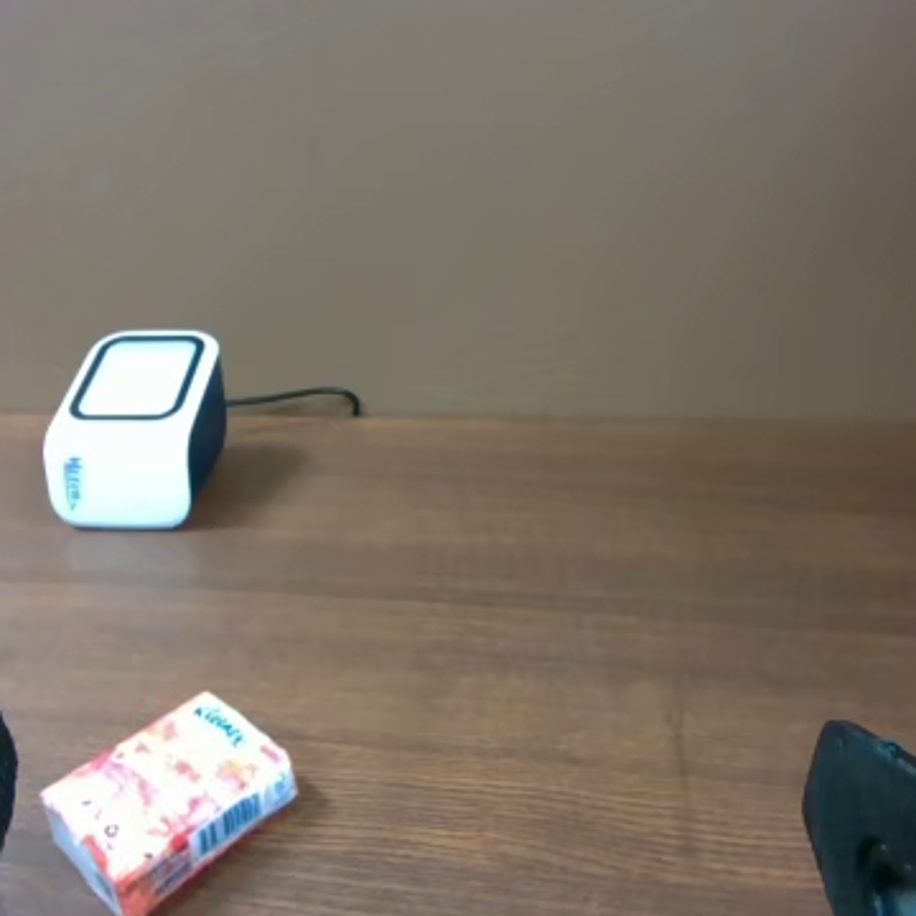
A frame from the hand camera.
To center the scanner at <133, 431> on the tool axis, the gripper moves 16.5 centimetres to the left and 11.8 centimetres down.
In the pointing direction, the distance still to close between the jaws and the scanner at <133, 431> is 37.5 centimetres.
